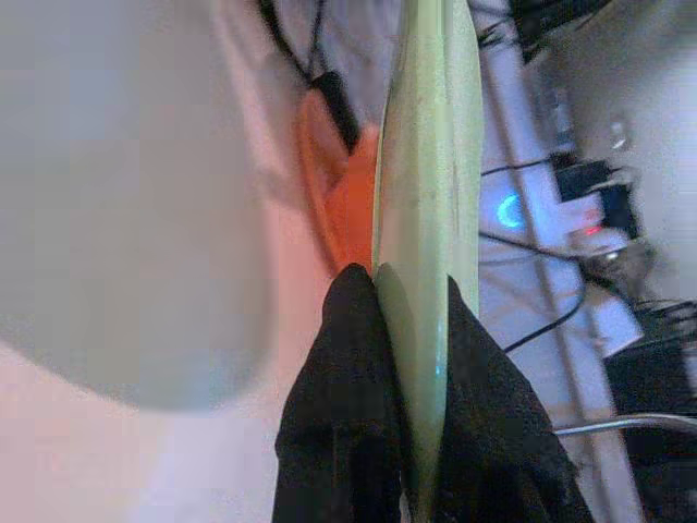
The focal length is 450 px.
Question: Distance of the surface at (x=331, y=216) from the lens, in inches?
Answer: Roughly 13.3 in

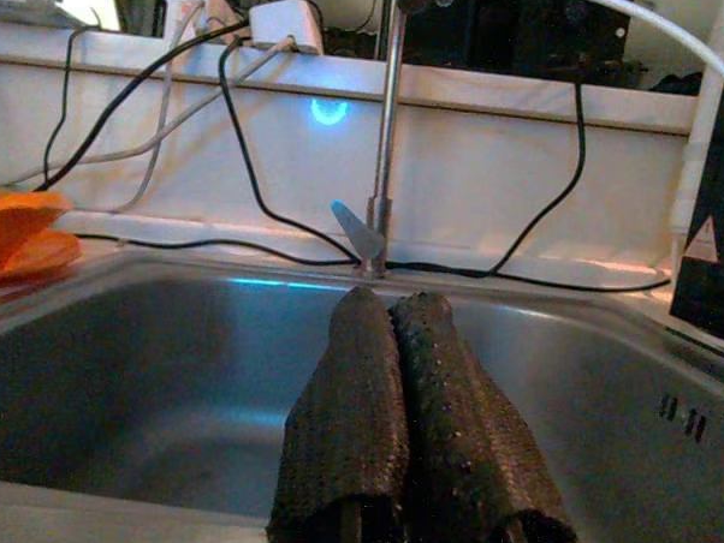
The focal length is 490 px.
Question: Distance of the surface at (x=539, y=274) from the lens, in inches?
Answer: Roughly 22.8 in

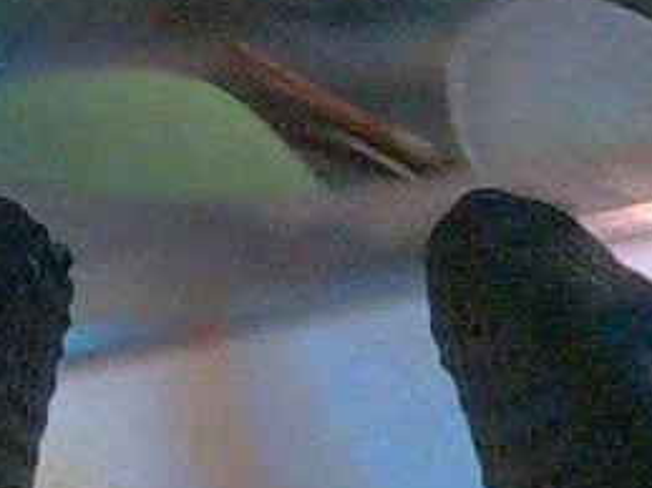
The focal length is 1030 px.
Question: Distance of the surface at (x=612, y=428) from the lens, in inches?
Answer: Roughly 2.9 in

